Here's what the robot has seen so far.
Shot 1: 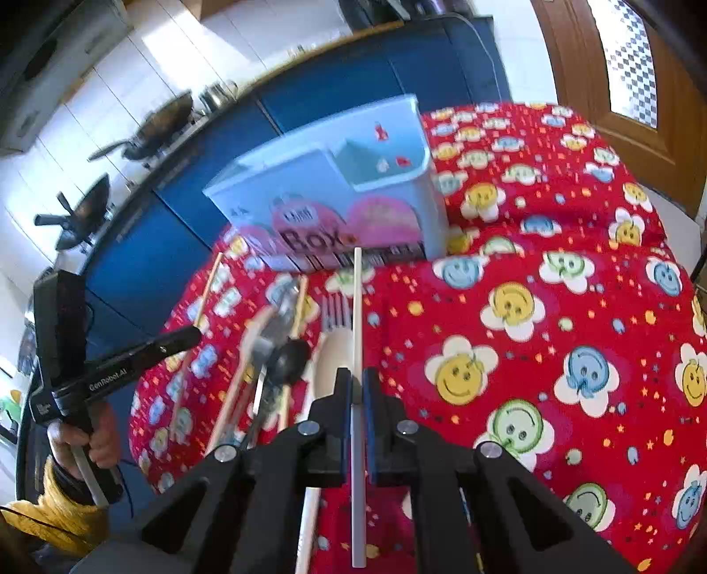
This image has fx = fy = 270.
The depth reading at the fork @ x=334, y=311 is twenty centimetres.
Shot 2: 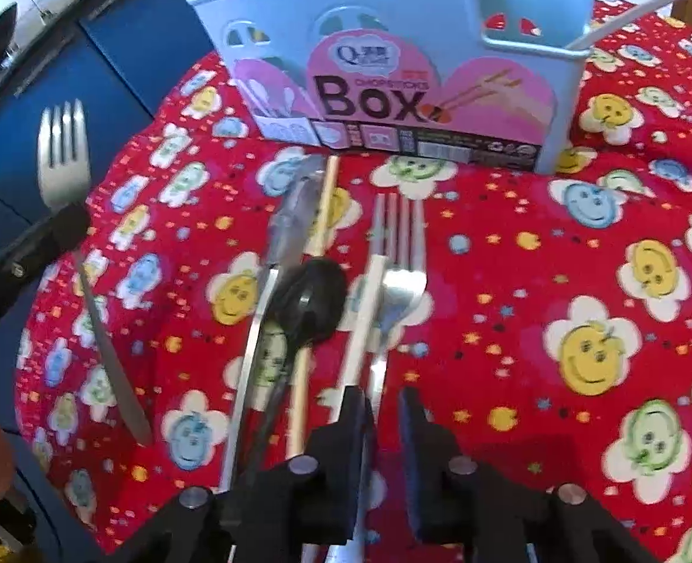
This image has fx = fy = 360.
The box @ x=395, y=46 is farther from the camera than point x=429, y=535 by six centimetres.
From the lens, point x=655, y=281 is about eleven centimetres away.
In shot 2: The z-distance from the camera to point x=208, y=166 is twenty-three centimetres.
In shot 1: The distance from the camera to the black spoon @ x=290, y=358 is nineteen centimetres.
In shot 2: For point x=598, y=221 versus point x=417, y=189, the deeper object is point x=417, y=189.
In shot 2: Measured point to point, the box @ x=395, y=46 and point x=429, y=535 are sixteen centimetres apart.
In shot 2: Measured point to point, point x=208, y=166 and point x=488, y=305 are twenty centimetres apart.
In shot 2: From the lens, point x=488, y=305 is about thirteen centimetres away.
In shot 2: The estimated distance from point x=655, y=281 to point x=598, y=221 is four centimetres.
